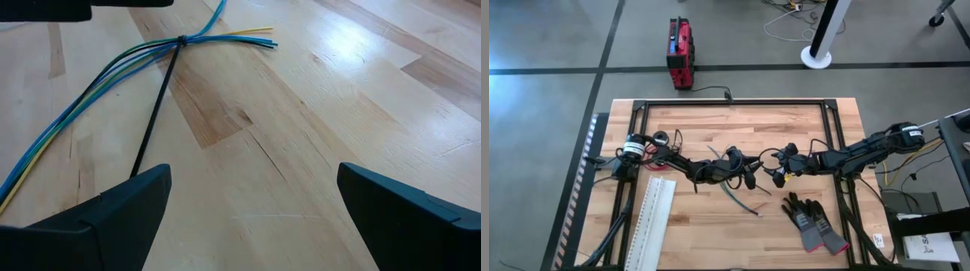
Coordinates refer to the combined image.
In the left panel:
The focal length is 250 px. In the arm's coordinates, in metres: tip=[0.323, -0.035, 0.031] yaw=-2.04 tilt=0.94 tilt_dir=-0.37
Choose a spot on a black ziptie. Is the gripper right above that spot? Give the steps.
Black ziptie: at (154, 113)
Going straight down, the gripper lands at: (268, 212)
Gap right in the image ≈ -0.094 m
Gap up in the image ≈ 0.087 m
Image right, in the arm's axes = (cos(yaw), sin(yaw)) = (cos(-2.04), sin(-2.04)) = (-0.452, -0.892)
Image up, in the arm's axes = (-sin(yaw), cos(yaw)) = (0.892, -0.452)
Move = gap right × image right + gap up × image up = -0.094 × (-0.452, -0.892) + 0.087 × (0.892, -0.452) = (0.120, 0.045) m
Target = tip + move = (0.323, -0.035) + (0.120, 0.045) = (0.443, 0.010) m
Distance to move = √(0.120² + 0.045²) = 0.128 m
Lined up (within 0.02 m)? 0.128 ≥ 0.02, so no
